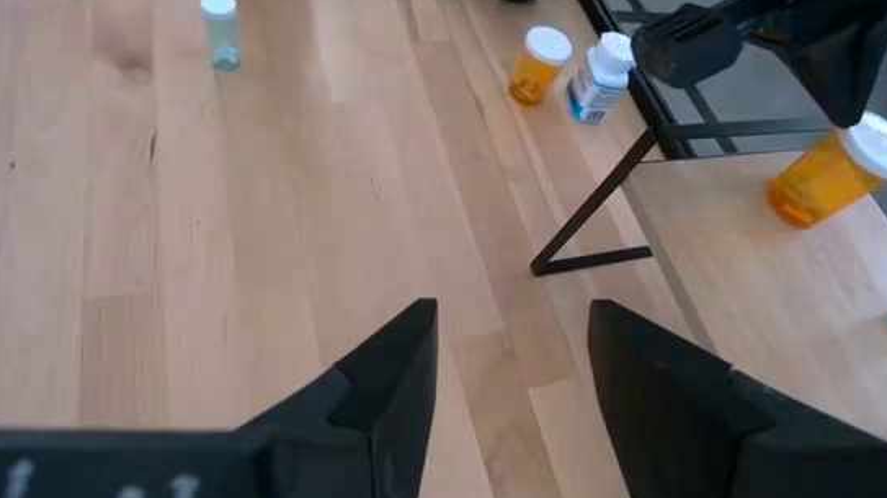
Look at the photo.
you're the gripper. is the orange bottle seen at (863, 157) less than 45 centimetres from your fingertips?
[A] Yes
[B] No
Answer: [A]
